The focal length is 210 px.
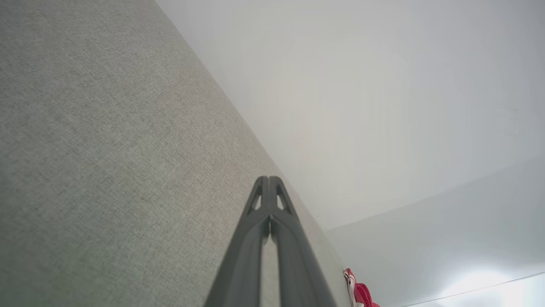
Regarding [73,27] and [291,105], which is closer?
[73,27]

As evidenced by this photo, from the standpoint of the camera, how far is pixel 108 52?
0.223 m

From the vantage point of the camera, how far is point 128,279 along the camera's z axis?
150mm

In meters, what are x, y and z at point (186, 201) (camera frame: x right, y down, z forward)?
(-0.086, 0.056, 0.216)

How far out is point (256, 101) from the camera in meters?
0.582

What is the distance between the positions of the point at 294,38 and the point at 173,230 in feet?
1.524

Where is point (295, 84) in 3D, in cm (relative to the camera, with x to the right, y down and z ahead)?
(6.6, -16.3, 54.4)

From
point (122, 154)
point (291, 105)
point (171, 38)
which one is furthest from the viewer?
point (291, 105)

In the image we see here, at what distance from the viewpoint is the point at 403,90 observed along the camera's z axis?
50.8 cm

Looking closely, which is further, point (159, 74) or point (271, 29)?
point (271, 29)

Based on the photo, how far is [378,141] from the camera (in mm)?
596

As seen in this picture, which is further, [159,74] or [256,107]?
[256,107]

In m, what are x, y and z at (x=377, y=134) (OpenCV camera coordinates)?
(0.302, -0.037, 0.585)

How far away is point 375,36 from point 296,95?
0.219 meters

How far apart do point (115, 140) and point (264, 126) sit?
0.457m

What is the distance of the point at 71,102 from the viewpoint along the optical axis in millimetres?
166

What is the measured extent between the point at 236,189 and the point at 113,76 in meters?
0.193

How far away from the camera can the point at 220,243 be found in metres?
0.229

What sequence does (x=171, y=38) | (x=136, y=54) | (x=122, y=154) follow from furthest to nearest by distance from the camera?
(x=171, y=38), (x=136, y=54), (x=122, y=154)

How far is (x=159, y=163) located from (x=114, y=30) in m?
0.183

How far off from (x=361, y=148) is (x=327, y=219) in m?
0.335

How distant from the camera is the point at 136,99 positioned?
22.4cm

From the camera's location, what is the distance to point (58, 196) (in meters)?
0.136
